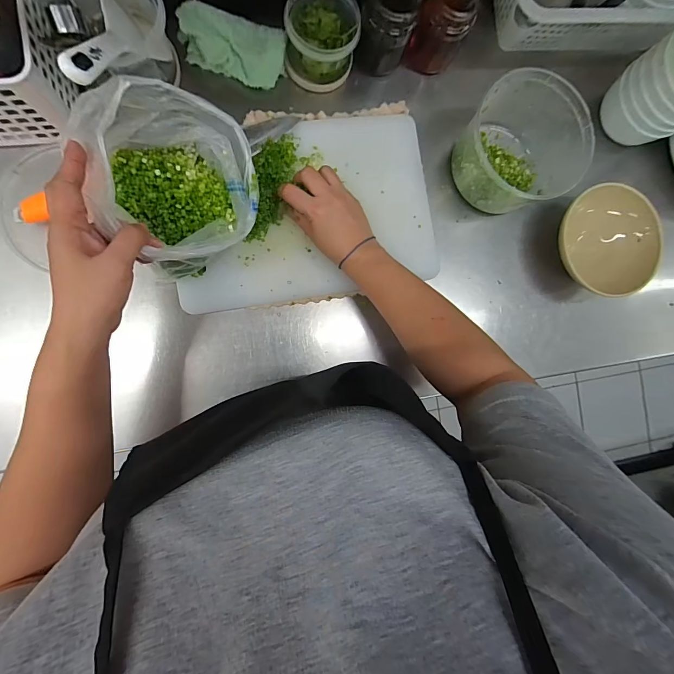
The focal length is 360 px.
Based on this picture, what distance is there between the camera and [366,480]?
200 mm

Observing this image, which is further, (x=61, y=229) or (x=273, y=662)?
(x=61, y=229)

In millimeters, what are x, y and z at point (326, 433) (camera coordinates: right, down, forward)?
(-6, 59, 222)

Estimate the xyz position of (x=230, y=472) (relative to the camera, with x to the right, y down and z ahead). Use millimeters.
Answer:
(-61, 78, 209)

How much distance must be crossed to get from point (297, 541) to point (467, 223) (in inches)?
17.53

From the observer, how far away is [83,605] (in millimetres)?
163

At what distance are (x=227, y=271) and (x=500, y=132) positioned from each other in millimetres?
416

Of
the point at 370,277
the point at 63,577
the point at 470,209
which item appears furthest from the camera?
the point at 470,209

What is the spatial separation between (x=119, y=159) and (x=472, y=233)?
427 mm

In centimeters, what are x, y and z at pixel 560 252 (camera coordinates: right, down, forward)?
(29.4, -11.2, 47.7)

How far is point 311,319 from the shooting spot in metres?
0.456

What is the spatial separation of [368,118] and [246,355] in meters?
0.341

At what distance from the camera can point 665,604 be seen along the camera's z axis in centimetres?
14.5

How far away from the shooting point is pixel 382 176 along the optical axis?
45.8 centimetres

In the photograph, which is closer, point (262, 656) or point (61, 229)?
point (262, 656)

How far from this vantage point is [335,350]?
17.91 inches

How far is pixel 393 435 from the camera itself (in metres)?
0.217

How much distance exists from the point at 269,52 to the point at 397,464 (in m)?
0.483

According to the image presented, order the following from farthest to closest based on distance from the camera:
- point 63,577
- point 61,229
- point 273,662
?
point 61,229 → point 63,577 → point 273,662

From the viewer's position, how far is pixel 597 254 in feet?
1.640

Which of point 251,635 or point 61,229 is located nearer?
point 251,635

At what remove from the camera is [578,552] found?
6.20 inches

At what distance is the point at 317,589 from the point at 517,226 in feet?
1.655
